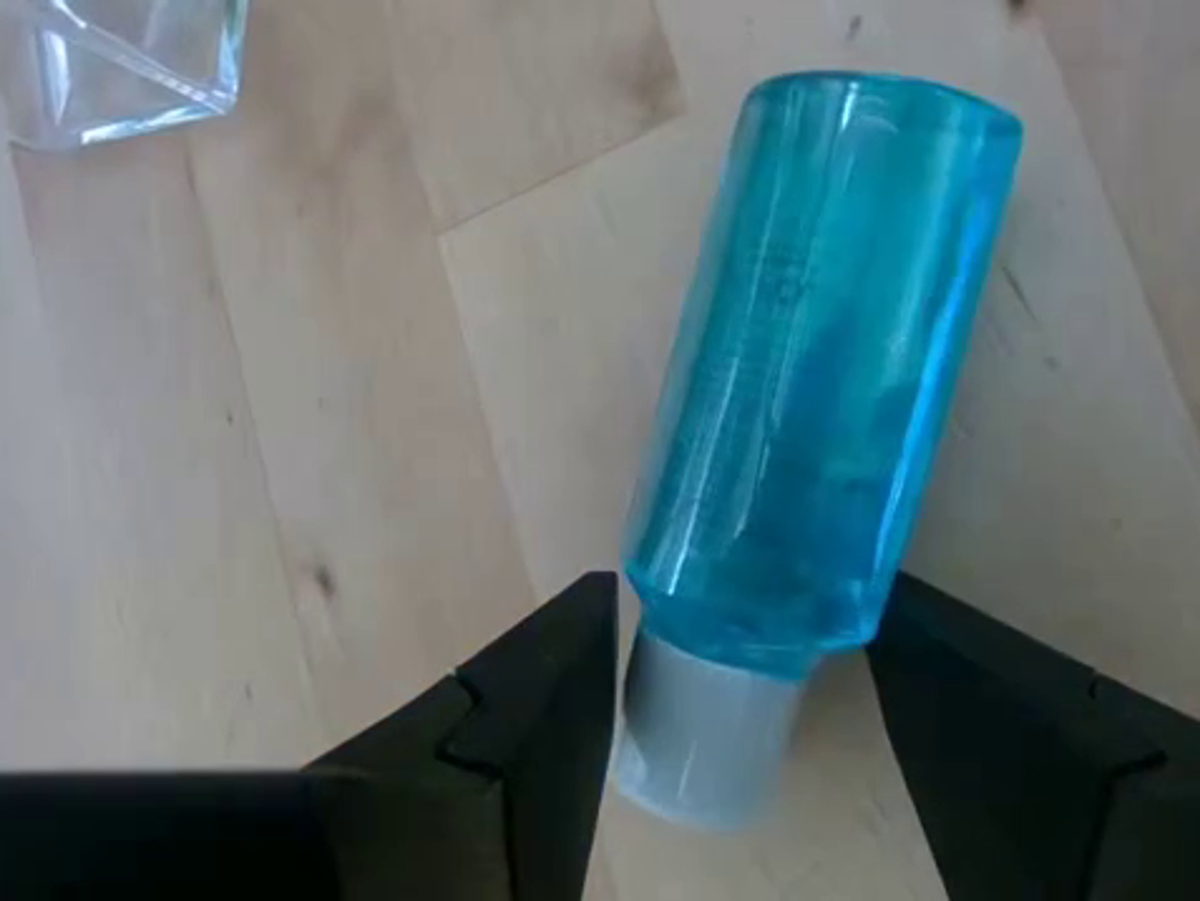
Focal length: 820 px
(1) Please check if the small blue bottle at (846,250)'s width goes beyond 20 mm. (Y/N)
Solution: Y.
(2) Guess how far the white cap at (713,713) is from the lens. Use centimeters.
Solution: 9.7
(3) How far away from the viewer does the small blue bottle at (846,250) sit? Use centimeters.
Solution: 8.7
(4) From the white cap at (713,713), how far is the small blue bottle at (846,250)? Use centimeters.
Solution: 5.5
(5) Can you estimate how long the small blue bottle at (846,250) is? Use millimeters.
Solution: 89
